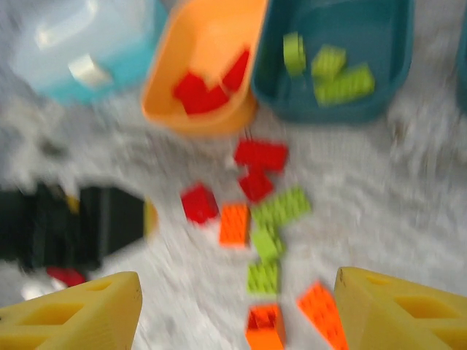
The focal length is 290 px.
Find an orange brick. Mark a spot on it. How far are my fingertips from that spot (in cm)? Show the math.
Where the fingertips would meet: pixel (237, 283), depth ≈ 9.3 cm
Orange brick: pixel (264, 329), depth ≈ 26.9 cm
Ahead = object depth − fingertip depth = 26.9 − 9.3 = 17.6 cm
Right of the fingertips ≈ 2.7 cm
Down from the fingertips ≈ 11.1 cm
Distance = √(ahead² + right² + down²) = √(17.6² + 2.7² + 11.1²) = 21.0 cm
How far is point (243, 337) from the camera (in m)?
0.292
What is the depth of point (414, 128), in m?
0.302
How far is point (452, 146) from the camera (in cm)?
28.2
